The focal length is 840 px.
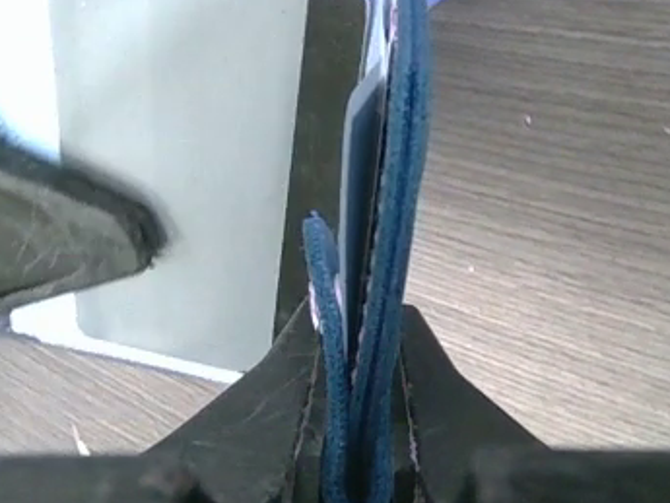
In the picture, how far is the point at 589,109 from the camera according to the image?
0.250 meters

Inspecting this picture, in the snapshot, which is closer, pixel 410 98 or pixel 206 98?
pixel 410 98

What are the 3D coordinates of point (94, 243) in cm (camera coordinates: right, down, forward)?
(-4.5, -0.2, 16.0)

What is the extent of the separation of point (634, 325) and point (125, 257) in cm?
15.6

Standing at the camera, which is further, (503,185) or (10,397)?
(10,397)

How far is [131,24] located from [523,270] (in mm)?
164

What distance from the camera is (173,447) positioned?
85mm

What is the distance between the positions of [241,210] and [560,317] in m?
0.140

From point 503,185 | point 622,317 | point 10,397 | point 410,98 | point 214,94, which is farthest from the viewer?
point 10,397

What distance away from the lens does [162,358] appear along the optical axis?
180 mm

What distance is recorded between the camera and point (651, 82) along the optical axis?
0.238 metres

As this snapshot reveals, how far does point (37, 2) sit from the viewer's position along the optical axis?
0.142 m

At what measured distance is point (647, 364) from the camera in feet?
0.804

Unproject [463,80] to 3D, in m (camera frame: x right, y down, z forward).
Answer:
(0.043, -0.057, 0.277)

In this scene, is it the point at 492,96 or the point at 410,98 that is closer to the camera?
the point at 410,98

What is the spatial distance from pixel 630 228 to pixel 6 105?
17.4 centimetres

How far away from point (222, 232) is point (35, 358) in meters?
0.320

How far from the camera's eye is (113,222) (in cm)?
15.7

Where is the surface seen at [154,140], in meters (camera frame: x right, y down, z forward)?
(-0.032, -0.020, 0.152)

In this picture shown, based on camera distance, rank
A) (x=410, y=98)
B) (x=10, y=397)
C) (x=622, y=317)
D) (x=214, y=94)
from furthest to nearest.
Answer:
(x=10, y=397)
(x=622, y=317)
(x=214, y=94)
(x=410, y=98)

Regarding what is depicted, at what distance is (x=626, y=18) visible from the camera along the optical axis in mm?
242

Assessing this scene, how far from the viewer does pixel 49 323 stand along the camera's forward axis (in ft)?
0.596

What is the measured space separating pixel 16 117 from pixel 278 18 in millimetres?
55
